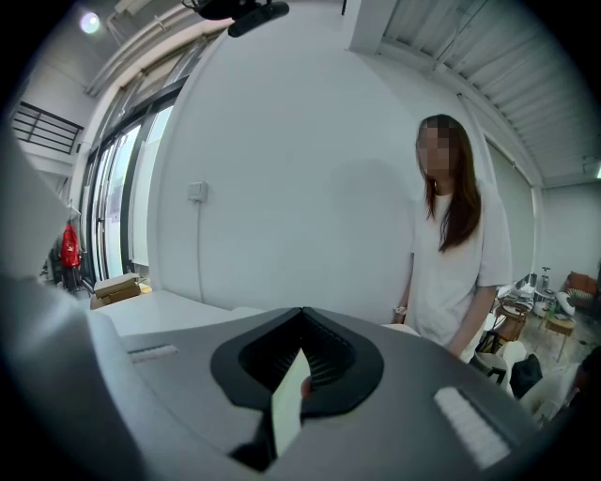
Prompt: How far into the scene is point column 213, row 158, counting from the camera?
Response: About 55.5cm.

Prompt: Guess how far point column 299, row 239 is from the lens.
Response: 56.1cm.

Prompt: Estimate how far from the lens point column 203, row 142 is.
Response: Roughly 55.0cm from the viewpoint.

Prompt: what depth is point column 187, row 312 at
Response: I'd say 45.2cm.

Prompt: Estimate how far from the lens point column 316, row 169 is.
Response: Approximately 55.0cm.

